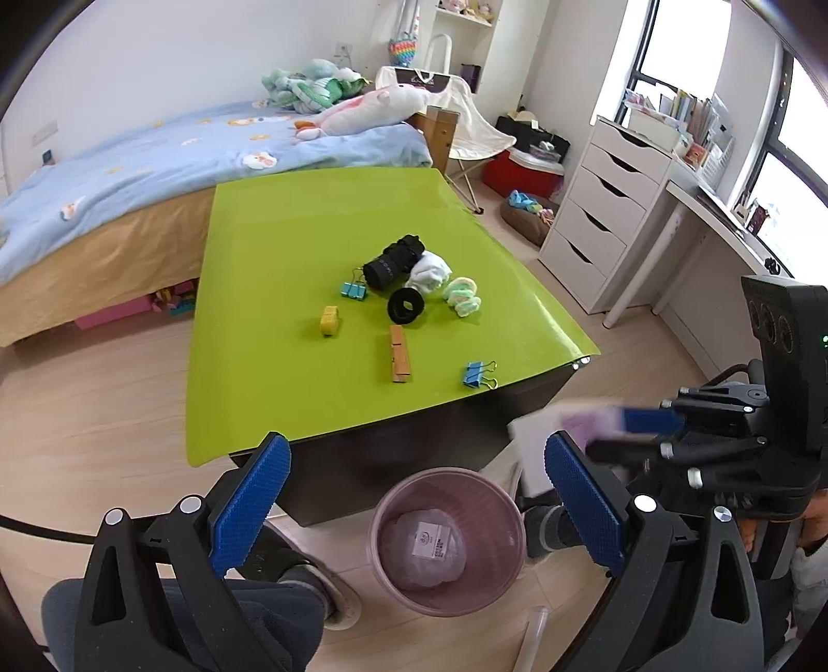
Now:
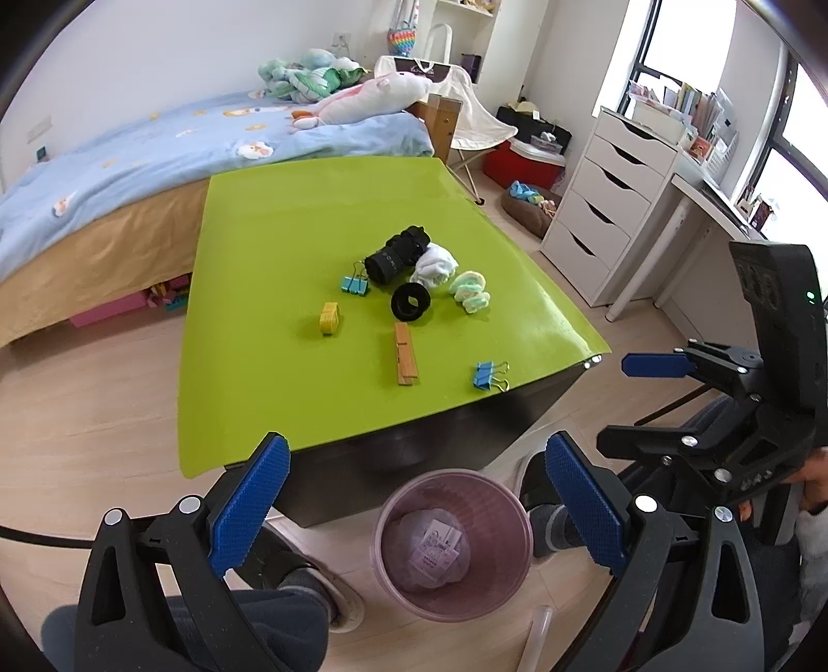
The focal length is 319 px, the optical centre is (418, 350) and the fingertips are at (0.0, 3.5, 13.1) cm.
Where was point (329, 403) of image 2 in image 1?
[328, 399]
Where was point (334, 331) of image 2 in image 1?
[334, 333]
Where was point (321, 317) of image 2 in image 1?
[321, 319]
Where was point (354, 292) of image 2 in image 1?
[353, 297]
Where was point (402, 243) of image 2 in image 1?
[398, 251]
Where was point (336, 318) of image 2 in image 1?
[335, 320]
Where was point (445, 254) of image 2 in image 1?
[439, 261]
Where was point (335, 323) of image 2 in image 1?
[334, 325]
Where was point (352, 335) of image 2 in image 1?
[351, 336]
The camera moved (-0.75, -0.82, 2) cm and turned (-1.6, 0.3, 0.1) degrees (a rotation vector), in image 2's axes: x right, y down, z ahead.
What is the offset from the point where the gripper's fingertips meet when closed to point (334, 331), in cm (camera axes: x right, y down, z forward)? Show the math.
Match in image 1: (334, 333)
Lens distortion: small
Corrected for the turn = (334, 333) rotated by (1.6, -0.3, -0.1) degrees = (332, 324)
Shift in y = 324 - 331 = -7 px, too small to triangulate
Depth by eye ≈ 28.7 cm
Right of the camera = (x - centre x) × depth / focal length = (334 - 418) × 28.7 / 319 = -7.6 cm
Down from the camera = (y - centre y) × depth / focal length = (331 - 350) × 28.7 / 319 = -1.7 cm
From the fingertips = (right, down, depth) - fingertips = (-7.6, -1.7, 28.7) - (0.0, 3.5, 13.1) = (-7.6, -5.2, 15.6) cm
Would the fingertips close on that exact spot? no
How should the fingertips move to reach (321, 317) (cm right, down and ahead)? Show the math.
Match in image 1: (321, 319)
Lens distortion: small
Corrected for the turn = (321, 319) rotated by (1.6, -0.3, -0.1) degrees = (319, 310)
Shift in y = 310 - 317 = -7 px, too small to triangulate
Depth by eye ≈ 27.1 cm
Right of the camera ≈ -8.5 cm
Down from the camera ≈ -2.9 cm
From the fingertips = (right, down, depth) - fingertips = (-8.5, -2.9, 27.1) - (0.0, 3.5, 13.1) = (-8.5, -6.4, 14.0) cm
Would the fingertips close on that exact spot? no
